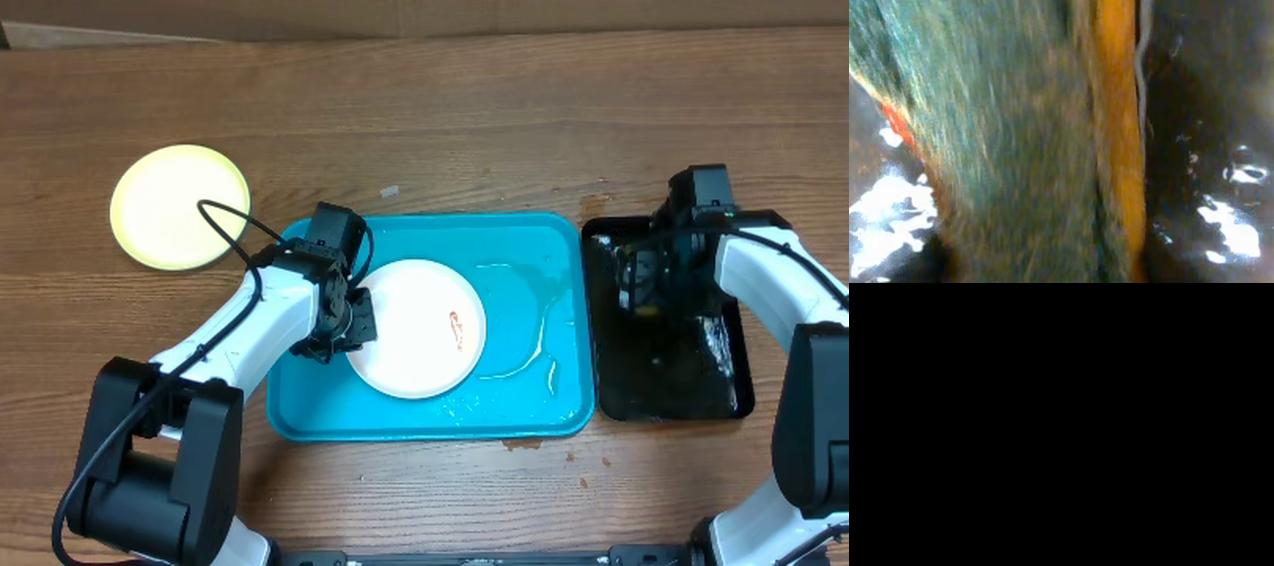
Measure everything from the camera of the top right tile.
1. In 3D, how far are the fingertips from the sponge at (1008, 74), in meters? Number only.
0.047
